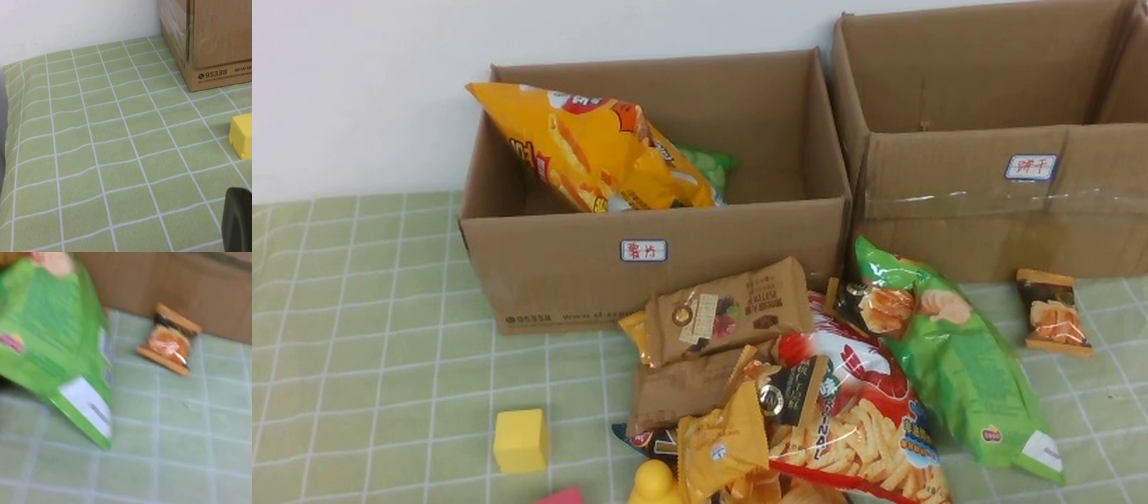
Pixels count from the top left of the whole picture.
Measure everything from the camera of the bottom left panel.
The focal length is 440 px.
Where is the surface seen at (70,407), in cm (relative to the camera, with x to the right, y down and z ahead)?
(-4.3, 2.3, 34.5)

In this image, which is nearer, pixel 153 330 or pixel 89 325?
pixel 89 325

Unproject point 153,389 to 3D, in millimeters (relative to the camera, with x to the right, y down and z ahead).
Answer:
(28, 11, 448)

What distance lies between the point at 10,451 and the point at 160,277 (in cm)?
25.9

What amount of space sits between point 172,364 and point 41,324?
184 millimetres

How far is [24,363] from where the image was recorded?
0.312 metres

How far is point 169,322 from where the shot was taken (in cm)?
50.8

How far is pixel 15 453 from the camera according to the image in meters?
0.353

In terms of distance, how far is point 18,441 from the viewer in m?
0.362

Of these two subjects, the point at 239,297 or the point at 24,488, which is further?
the point at 239,297

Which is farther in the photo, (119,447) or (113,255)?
(113,255)

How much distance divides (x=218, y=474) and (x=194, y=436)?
1.73 inches

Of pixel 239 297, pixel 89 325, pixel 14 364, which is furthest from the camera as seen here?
pixel 239 297

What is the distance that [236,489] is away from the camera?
37.6 centimetres

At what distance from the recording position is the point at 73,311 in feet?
1.157

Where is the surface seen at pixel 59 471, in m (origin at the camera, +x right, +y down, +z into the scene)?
(-0.052, 0.073, 0.349)

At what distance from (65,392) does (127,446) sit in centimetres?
8.2

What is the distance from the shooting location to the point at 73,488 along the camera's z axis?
1.118ft

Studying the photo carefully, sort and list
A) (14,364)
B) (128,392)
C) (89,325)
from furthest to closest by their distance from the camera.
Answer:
(128,392), (89,325), (14,364)

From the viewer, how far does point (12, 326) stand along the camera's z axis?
306 millimetres

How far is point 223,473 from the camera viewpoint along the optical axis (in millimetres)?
386

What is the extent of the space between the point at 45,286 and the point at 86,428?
11.4 cm

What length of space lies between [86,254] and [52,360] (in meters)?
0.209
